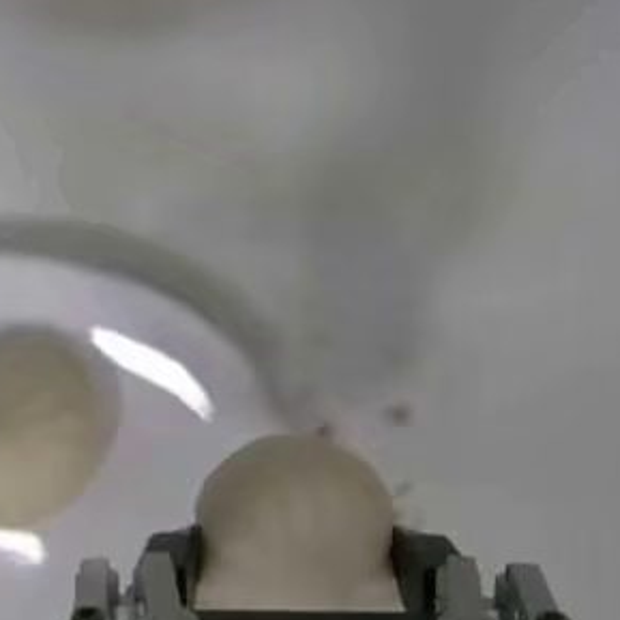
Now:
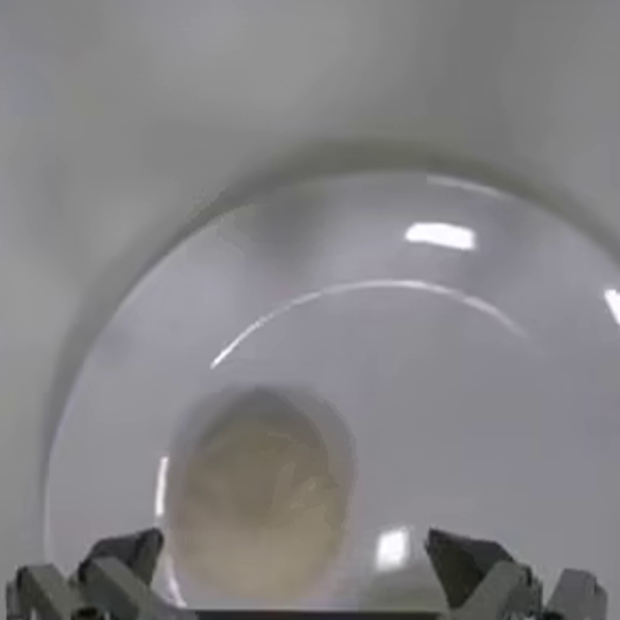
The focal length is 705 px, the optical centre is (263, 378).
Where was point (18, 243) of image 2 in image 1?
out of view
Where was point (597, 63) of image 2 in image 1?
[216, 292]
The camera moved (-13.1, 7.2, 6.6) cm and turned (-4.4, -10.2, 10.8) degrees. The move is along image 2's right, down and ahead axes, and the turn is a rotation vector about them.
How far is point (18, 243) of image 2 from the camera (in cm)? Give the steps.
Same point in image 1: out of view, so can't triangulate
Depth ≈ 33.0 cm
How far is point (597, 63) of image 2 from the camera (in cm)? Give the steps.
Same point in image 1: (216, 292)
Lens distortion: small
With the camera's turn undone = (216, 292) rotated by (4.4, 10.2, -10.8) degrees = (321, 235)
Disparity in x = 321 - 597 = -276 px
Pixels from centre = 321 - 263 = 58 px
Depth = (focal length · move right - pixels from centre · move ahead) / disparity = (705 · (-13.1) - 58 · 6.6) / (-276) = (-9235.5 - 382.8) / (-276) = -9618.3 / (-276) = 34.8 cm
